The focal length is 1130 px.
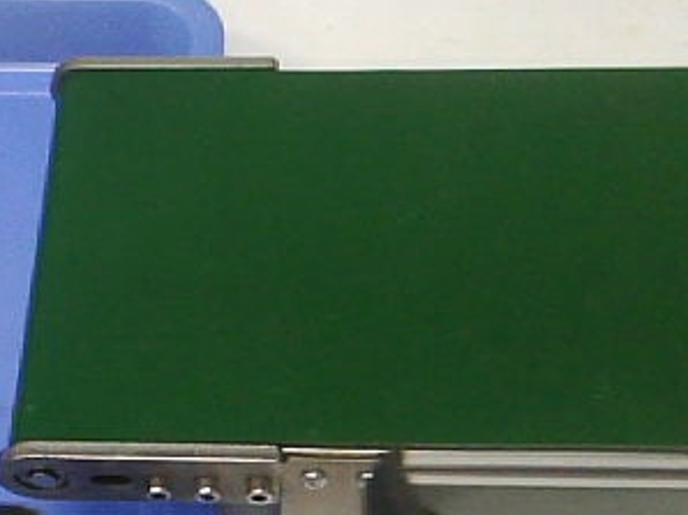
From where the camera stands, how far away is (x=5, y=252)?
0.427 m

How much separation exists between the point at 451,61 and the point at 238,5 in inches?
3.92

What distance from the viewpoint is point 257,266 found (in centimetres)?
34.9

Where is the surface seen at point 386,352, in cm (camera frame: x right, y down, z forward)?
(1.2, 2.8, 33.4)

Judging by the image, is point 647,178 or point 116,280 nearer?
point 116,280

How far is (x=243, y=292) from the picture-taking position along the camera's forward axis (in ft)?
1.127

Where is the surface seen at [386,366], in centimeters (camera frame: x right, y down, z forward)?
(1.2, 3.2, 33.0)

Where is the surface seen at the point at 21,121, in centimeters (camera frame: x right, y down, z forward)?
(-13.5, -5.7, 46.7)

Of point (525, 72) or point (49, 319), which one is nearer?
point (49, 319)

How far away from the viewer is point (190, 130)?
38.1cm

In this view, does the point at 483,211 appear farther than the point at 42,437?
Yes

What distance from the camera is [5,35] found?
1.561 feet

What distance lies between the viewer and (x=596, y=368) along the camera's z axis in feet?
1.099

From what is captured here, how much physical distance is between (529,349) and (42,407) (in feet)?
0.466

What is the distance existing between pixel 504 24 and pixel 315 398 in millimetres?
258

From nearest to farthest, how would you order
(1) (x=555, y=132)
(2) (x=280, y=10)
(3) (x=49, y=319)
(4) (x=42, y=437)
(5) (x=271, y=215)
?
(4) (x=42, y=437)
(3) (x=49, y=319)
(5) (x=271, y=215)
(1) (x=555, y=132)
(2) (x=280, y=10)

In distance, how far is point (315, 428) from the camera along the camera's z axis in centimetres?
31.6

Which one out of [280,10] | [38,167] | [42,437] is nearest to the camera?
[42,437]

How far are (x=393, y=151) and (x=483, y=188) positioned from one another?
0.032 meters

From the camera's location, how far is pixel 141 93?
0.389 m

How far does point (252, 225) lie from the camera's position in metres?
0.359

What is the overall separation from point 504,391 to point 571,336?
2.9 cm
